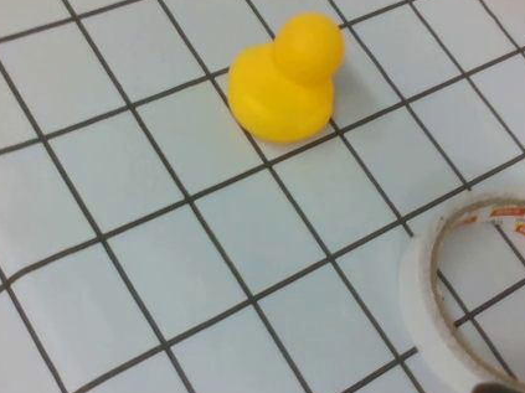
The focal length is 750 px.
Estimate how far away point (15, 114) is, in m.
0.30
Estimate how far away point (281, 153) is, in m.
0.33
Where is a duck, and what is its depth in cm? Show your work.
Location: (286, 78)
Edge pixels: (271, 142), (295, 15)
Apparent size = sqrt((295 - 271)^2 + (142 - 15)^2) = 129 px
Real size ≈ 5.3 cm
Depth = focal length * real size / apparent size = 750 * 5.3 / 129 = 30.8 cm
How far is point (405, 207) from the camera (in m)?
0.33
